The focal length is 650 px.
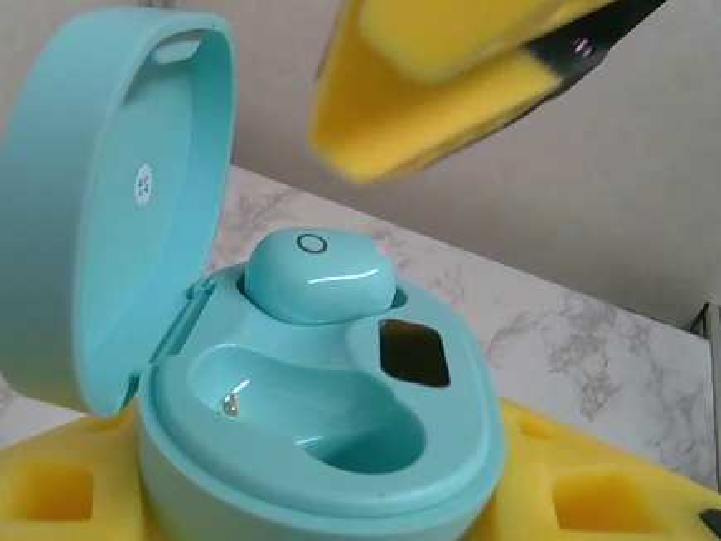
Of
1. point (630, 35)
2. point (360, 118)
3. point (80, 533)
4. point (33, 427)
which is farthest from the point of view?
point (630, 35)

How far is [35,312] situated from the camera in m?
0.065

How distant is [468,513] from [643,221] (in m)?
0.716

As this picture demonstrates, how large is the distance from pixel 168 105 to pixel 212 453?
0.180 feet

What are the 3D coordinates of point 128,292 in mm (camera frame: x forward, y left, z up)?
(92, 34, -3)

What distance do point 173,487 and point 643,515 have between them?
0.160 ft

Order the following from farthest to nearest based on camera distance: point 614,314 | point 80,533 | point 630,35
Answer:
point 614,314 > point 630,35 > point 80,533

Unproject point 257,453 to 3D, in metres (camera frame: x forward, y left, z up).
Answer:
(0.065, 0.010, -0.018)

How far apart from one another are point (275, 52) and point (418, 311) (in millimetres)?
752

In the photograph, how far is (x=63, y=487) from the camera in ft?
0.237

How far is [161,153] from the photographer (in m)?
0.098

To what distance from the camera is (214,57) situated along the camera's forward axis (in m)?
0.096

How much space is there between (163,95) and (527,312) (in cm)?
60.7

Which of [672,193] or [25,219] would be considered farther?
[672,193]

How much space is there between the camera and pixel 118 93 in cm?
6.3

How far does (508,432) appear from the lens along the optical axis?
80mm

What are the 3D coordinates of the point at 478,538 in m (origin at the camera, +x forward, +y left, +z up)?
(0.073, -0.013, -0.029)

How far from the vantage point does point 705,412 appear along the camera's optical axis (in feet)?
1.940

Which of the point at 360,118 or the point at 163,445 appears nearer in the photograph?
the point at 163,445

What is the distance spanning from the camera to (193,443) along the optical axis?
65mm

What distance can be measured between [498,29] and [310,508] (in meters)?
0.066

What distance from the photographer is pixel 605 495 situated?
7.5 centimetres

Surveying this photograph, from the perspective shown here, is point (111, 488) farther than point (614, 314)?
No
